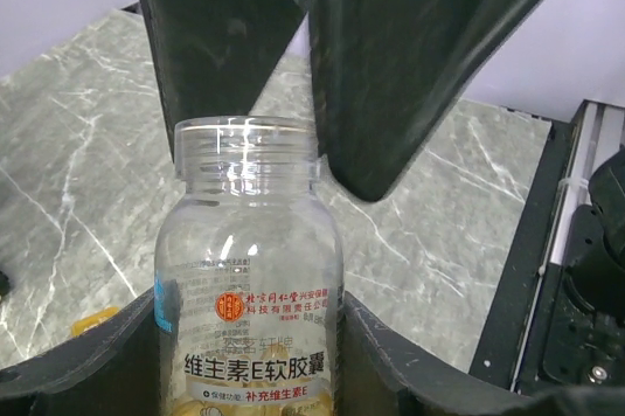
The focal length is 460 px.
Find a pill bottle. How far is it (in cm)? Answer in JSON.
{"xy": [249, 335], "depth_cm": 10.0}
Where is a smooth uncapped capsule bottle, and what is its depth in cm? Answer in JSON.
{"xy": [248, 254], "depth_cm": 10.1}
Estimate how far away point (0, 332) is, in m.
0.399
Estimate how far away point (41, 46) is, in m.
0.695
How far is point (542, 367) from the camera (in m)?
0.351
